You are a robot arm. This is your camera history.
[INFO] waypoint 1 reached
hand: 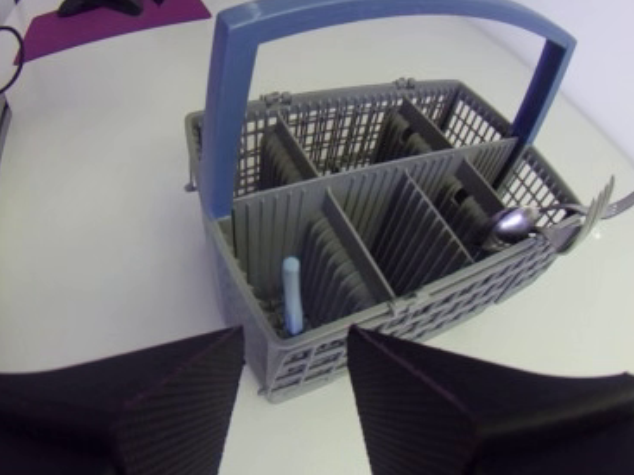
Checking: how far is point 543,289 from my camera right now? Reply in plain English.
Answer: The distance from the camera to point 543,289 is 0.324 metres.
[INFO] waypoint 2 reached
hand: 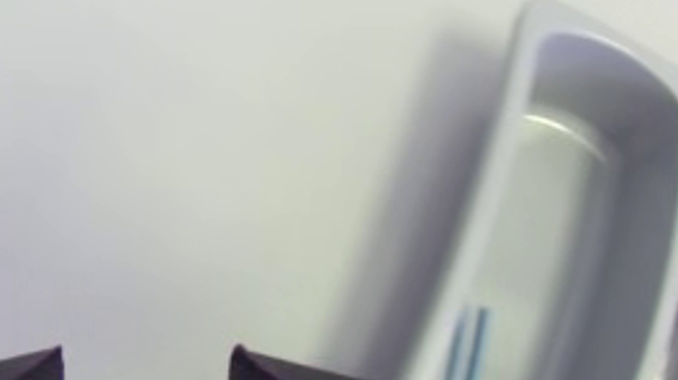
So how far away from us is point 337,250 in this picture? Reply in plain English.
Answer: From the viewpoint of this photo, point 337,250 is 0.238 metres away.
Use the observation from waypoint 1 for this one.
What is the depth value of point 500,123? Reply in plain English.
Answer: The distance from the camera to point 500,123 comes out to 0.265 metres.
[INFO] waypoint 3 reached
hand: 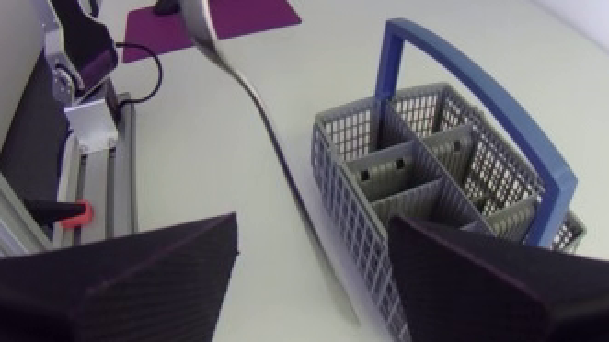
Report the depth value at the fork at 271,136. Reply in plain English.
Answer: The fork at 271,136 appears at a camera distance of 0.503 metres.
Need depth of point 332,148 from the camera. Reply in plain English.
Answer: Point 332,148 has a depth from the camera of 0.361 metres.
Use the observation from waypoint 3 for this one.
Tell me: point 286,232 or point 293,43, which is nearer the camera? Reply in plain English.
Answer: Of point 286,232 and point 293,43, nearest the camera position is point 286,232.
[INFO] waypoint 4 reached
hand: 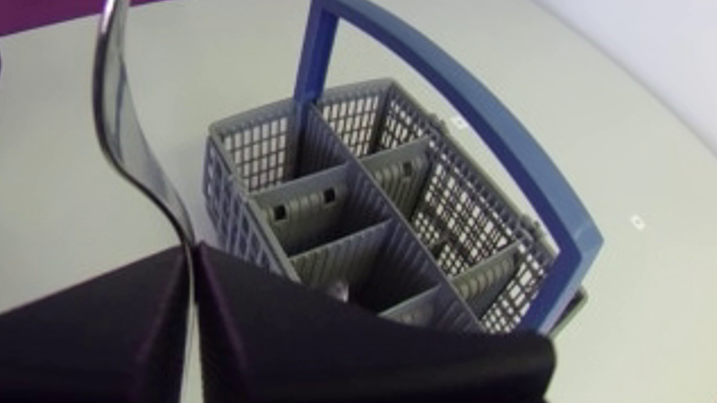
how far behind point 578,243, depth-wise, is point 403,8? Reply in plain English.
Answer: Measured from the camera, point 403,8 sits behind point 578,243 by 0.541 metres.
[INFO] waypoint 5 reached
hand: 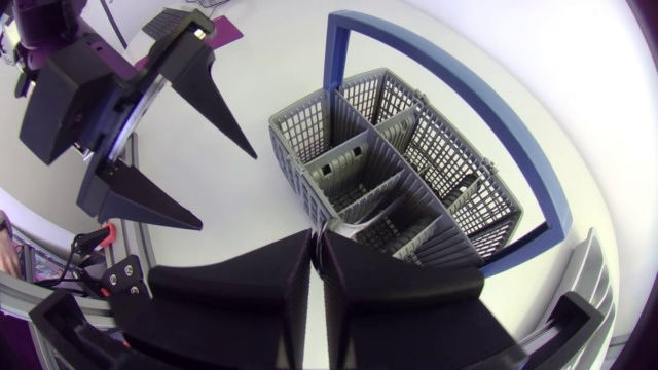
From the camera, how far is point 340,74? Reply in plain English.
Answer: The picture puts point 340,74 at a depth of 0.208 metres.
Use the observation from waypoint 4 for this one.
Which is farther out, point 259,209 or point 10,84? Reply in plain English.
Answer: Of point 259,209 and point 10,84, the more remote from the camera is point 10,84.
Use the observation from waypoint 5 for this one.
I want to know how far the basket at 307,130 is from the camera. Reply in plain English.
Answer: The camera sees the basket at 307,130 at a depth of 0.254 metres.
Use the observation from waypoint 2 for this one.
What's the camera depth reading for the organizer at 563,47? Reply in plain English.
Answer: The camera is separated from the organizer at 563,47 by 0.225 metres.
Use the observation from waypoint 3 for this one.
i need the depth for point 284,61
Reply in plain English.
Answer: The depth of point 284,61 is 0.673 metres.
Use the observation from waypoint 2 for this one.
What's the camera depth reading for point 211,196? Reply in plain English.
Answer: Looking through the camera, point 211,196 is about 0.239 metres away.
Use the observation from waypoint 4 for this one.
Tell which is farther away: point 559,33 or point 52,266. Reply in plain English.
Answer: Comparing point 52,266 and point 559,33, the more distant object is point 559,33.
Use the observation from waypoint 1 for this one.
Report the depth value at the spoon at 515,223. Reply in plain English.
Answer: The camera sees the spoon at 515,223 at a depth of 0.194 metres.
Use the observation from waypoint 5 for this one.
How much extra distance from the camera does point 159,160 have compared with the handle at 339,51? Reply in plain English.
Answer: Along the optical axis, point 159,160 is offset behind the handle at 339,51 by 0.161 metres.
